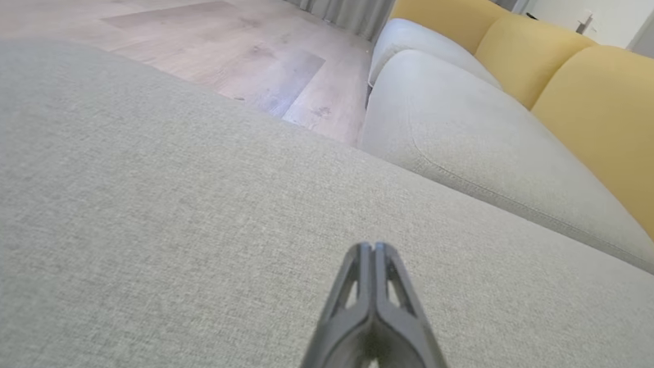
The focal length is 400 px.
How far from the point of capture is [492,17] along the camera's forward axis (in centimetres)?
254.6

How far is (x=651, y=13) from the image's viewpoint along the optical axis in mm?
1547

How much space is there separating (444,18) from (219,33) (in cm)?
146.1

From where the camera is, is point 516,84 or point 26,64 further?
point 516,84

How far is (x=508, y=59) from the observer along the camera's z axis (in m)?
1.99

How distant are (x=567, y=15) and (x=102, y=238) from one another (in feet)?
9.06

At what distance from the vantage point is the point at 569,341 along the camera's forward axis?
0.25 metres

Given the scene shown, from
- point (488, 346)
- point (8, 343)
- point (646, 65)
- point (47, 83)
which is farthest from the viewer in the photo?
point (646, 65)

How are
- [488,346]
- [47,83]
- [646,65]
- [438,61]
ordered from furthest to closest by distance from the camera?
[438,61] > [646,65] > [47,83] > [488,346]

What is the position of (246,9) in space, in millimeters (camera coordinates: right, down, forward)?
(-494, -1081, 2654)

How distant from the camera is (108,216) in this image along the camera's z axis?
0.21 metres

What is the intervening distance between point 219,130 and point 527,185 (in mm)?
520

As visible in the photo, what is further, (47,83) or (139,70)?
(139,70)

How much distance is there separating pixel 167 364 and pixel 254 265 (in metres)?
0.07

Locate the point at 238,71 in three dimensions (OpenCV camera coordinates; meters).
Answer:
(-0.336, -0.428, 1.625)

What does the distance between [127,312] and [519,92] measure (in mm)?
1835

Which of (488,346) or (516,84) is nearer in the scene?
(488,346)

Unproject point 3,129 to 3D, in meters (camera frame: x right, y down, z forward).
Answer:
(-0.185, -0.031, 0.246)

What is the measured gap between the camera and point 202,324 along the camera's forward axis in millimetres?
174

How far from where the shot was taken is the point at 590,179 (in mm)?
835

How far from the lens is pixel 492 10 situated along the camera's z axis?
2.56 meters

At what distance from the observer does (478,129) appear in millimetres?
764

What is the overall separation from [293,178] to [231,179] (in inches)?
1.90
